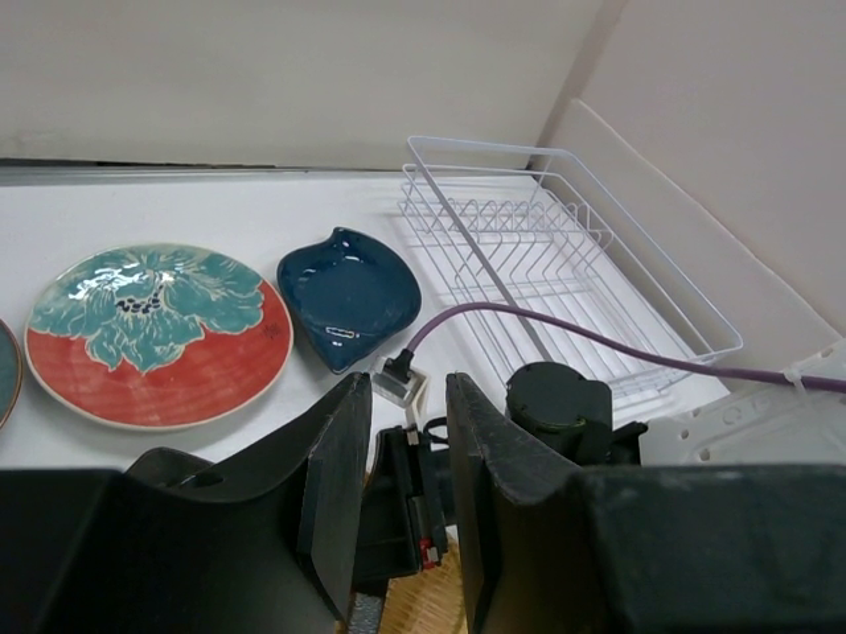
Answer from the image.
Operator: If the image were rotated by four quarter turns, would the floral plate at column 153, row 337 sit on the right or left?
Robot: Left
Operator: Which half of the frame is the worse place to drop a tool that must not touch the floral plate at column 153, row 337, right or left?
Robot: Left
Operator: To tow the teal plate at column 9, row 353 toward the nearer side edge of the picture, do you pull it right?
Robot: No
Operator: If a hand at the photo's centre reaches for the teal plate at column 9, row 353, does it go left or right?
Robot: Left
